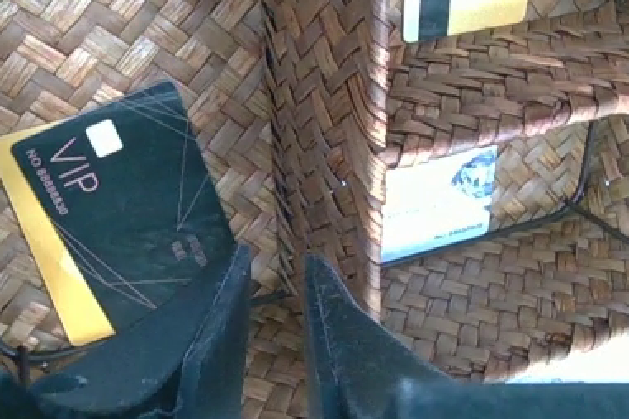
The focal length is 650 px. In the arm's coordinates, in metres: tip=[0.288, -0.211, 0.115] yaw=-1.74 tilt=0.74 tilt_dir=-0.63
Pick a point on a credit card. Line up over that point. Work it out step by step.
Credit card: at (119, 180)
Where the gripper would land: (186, 191)
Gap right in the picture ~ -0.023 m
Gap up in the picture ~ 0.006 m
Picture right, in the arm's axes = (cos(yaw), sin(yaw)) = (cos(-1.74), sin(-1.74)) = (-0.168, -0.986)
Picture up, in the arm's axes = (-sin(yaw), cos(yaw)) = (0.986, -0.168)
Move = gap right * picture right + gap up * picture up = -0.023 * (-0.168, -0.986) + 0.006 * (0.986, -0.168) = (0.010, 0.022) m
New position = tip + move = (0.288, -0.211) + (0.010, 0.022) = (0.298, -0.189) m
Distance to move = sqrt(0.010**2 + 0.022**2) = 0.024 m
Lined up to begin with (within 0.02 m)? 0.024 >= 0.02, so no
